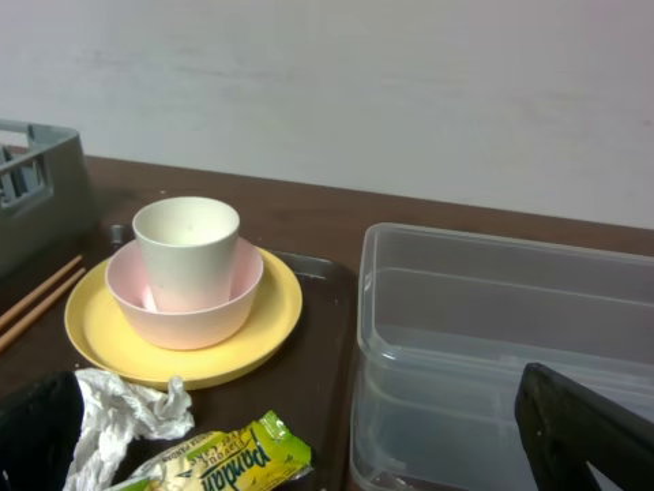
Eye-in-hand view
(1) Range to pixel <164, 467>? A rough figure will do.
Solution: Pixel <164, 467> sits about 22cm away.
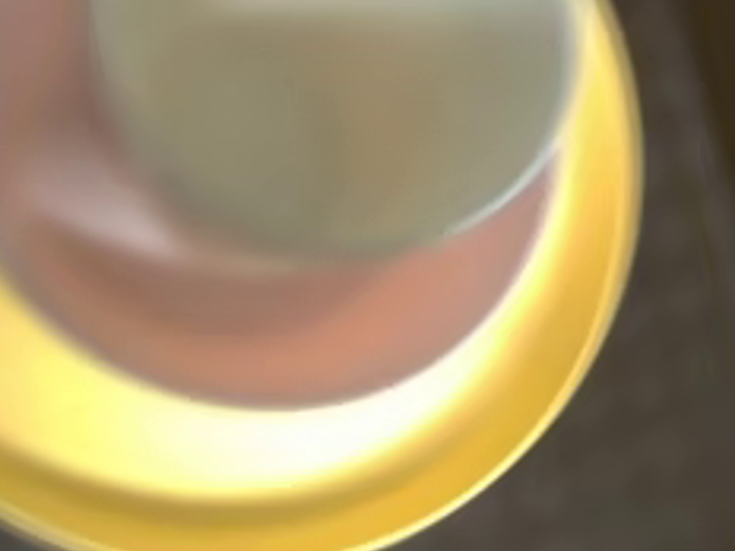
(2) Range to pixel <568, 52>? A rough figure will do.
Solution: Pixel <568, 52> sits about 15cm away.
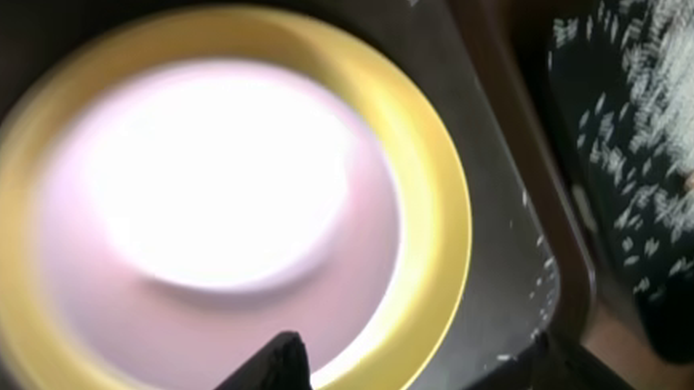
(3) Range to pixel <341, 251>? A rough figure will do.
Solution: Pixel <341, 251> sits about 24cm away.
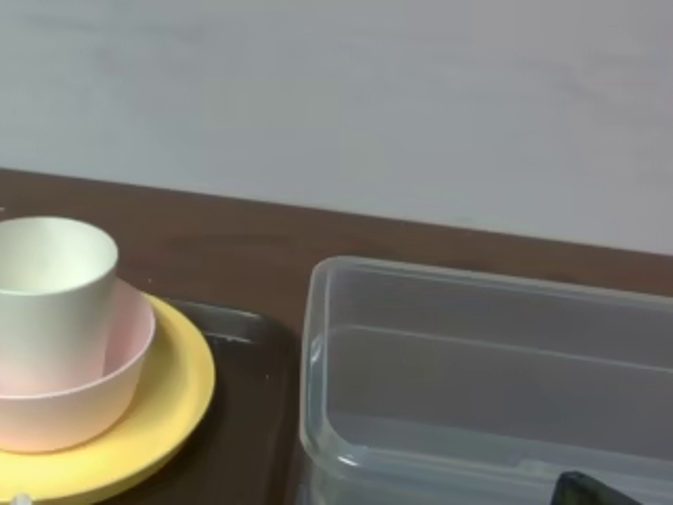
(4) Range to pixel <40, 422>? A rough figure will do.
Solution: Pixel <40, 422> sits about 29cm away.
